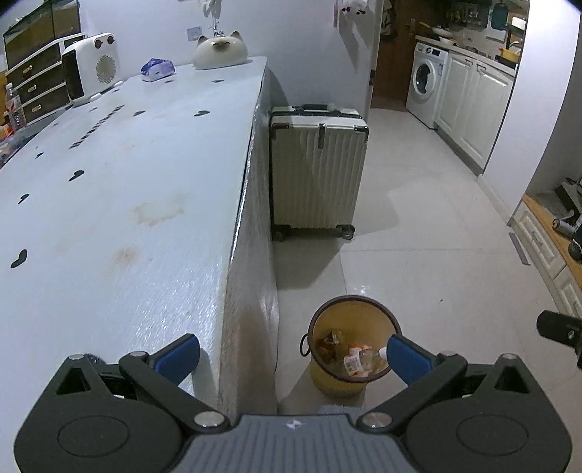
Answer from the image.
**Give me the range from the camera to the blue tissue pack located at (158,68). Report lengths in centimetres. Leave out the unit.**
70.8

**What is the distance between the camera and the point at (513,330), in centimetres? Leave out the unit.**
90.7

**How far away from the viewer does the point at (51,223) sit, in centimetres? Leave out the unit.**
23.7

